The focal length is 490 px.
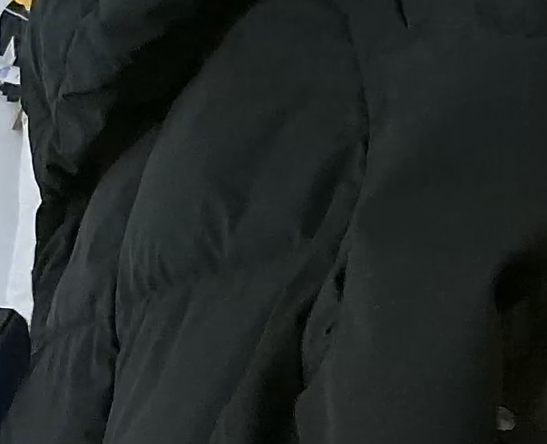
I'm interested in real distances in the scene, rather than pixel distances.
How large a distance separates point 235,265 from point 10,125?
1710 millimetres

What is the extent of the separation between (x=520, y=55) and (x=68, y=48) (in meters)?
0.29

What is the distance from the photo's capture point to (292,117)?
19.7 cm

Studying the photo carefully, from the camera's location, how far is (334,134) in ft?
0.59

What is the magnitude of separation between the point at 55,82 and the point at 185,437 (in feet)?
0.93

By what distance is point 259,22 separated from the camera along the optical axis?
237mm

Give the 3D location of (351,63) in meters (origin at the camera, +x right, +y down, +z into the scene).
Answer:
(0.031, -0.060, 0.183)

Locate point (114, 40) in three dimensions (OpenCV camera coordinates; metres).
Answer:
(-0.101, -0.118, 0.292)

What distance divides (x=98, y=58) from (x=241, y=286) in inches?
8.08

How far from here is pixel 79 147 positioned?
1.269 feet

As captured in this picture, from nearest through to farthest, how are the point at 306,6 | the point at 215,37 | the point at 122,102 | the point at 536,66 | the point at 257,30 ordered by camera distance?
the point at 536,66 → the point at 306,6 → the point at 257,30 → the point at 215,37 → the point at 122,102

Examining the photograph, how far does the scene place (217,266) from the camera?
20.3cm

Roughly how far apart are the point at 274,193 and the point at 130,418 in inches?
5.03

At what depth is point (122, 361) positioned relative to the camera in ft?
0.81

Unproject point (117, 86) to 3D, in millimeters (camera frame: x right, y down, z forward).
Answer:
(-105, -92, 314)

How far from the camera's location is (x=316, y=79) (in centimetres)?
19.4

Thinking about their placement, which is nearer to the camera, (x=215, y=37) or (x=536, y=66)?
(x=536, y=66)

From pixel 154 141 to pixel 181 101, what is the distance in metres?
0.06

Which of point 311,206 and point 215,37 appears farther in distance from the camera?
point 215,37

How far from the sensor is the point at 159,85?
309mm

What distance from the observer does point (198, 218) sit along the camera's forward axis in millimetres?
222

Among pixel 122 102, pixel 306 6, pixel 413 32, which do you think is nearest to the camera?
pixel 413 32

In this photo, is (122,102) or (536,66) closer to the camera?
(536,66)
